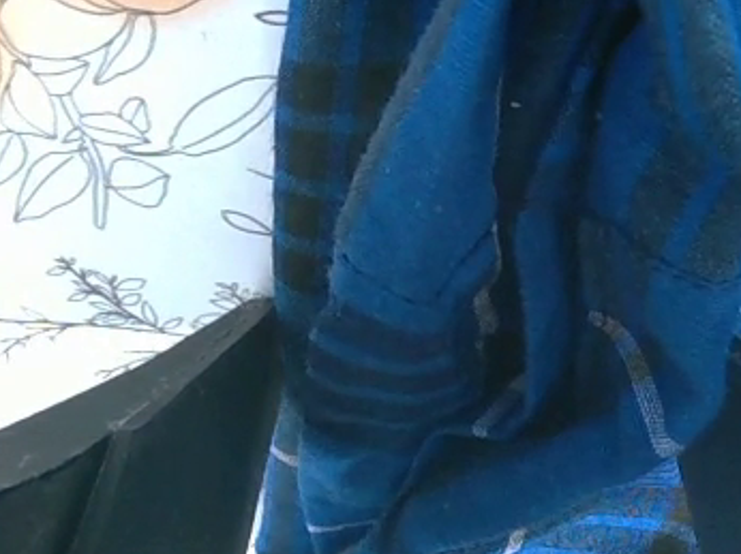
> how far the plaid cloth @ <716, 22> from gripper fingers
About 8.0 cm from the plaid cloth @ <716, 22>.
